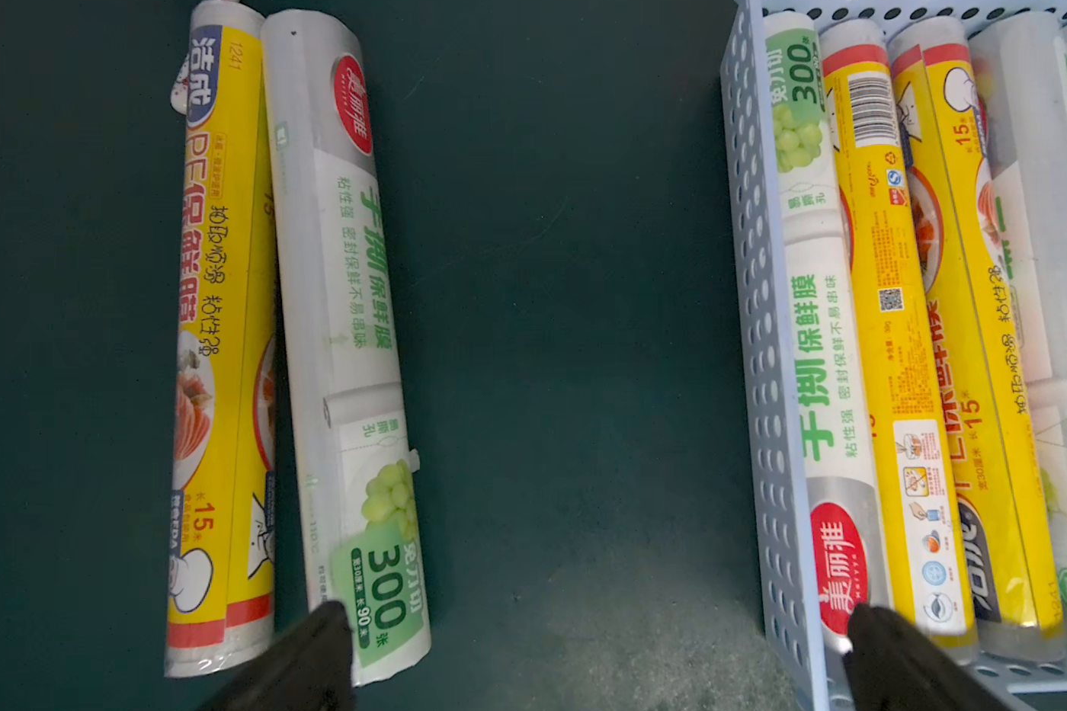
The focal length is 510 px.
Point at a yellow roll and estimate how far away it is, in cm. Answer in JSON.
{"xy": [219, 347], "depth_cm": 23.9}
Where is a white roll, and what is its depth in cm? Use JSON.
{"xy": [349, 347], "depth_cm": 23.2}
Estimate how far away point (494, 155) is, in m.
0.293
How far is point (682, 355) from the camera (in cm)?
28.0
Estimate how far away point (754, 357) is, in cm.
24.9
